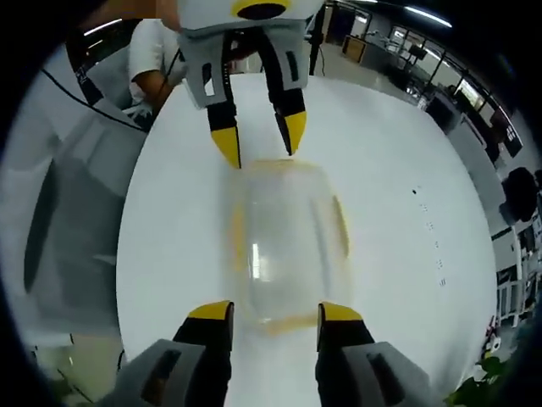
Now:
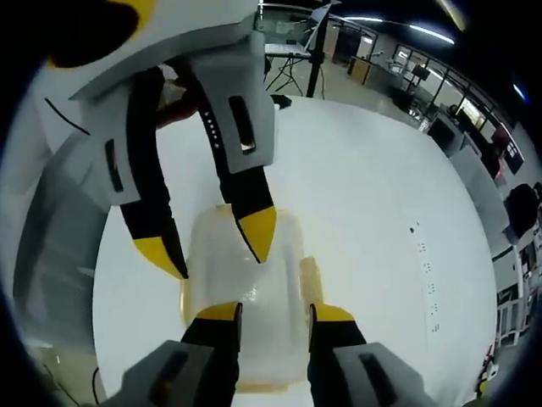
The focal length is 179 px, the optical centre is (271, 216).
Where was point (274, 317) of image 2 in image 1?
[310, 264]
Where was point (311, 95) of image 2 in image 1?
[312, 72]
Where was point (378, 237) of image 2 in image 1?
[388, 196]
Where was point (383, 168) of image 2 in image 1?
[387, 139]
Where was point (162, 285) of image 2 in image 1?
[198, 246]
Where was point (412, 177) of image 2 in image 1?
[413, 148]
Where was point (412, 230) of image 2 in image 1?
[414, 192]
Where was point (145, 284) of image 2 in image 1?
[179, 248]
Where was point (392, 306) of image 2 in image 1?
[405, 256]
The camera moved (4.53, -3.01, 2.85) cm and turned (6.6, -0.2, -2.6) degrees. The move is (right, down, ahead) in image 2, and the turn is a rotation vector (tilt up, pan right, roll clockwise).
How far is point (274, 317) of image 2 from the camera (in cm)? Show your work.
In image 1: (310, 264)
Lens distortion: too large to triangulate
Estimated depth ≈ 19.4 cm
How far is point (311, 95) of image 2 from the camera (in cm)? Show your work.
In image 1: (312, 72)
Lens distortion: too large to triangulate
Estimated depth ≈ 71.0 cm
